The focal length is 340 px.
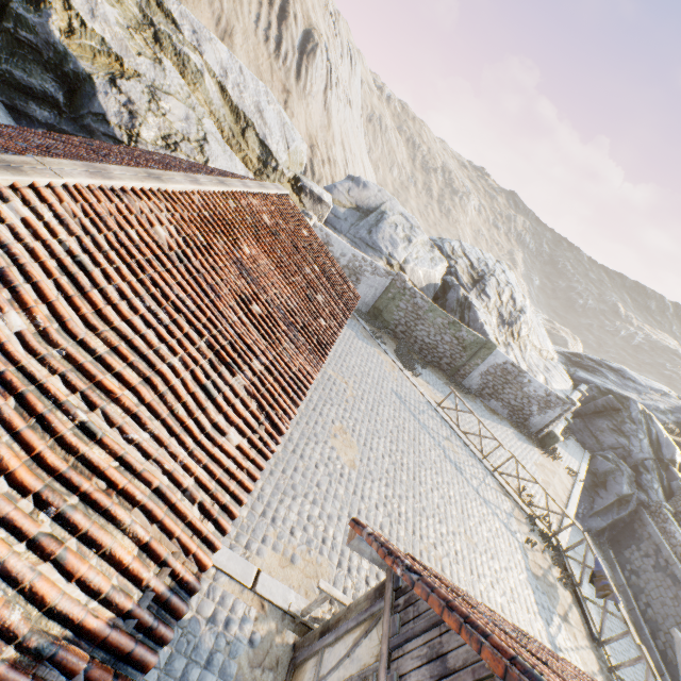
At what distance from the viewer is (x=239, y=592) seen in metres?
5.96

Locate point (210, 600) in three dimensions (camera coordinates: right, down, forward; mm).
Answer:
(-2155, 4301, 5629)

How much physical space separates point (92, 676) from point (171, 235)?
4.93m

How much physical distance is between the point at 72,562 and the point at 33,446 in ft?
2.99

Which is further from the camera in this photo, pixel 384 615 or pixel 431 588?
pixel 384 615

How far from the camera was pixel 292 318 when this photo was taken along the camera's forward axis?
6973 millimetres

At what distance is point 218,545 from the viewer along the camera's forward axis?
337 cm

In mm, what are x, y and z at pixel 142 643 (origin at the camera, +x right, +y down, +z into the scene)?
(-1488, 2270, 2553)

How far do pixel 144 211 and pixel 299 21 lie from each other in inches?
1749

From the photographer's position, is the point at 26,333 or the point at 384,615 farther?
the point at 384,615

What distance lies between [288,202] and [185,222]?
573 cm

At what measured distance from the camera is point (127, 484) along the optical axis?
2.98 meters

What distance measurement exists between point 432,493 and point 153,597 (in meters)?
9.92

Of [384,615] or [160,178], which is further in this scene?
[160,178]

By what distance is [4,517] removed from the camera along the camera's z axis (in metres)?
2.31

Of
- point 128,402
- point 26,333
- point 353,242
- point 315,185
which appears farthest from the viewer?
point 353,242

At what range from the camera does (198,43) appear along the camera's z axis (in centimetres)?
1376

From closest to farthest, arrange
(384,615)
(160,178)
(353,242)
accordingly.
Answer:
(384,615)
(160,178)
(353,242)

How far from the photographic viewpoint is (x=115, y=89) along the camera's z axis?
10734 millimetres

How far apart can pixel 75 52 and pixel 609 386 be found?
1477 inches

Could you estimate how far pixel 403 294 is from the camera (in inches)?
751

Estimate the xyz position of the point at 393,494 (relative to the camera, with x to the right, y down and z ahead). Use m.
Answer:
(1.55, 4.53, 10.03)

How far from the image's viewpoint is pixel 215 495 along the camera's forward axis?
11.9 ft
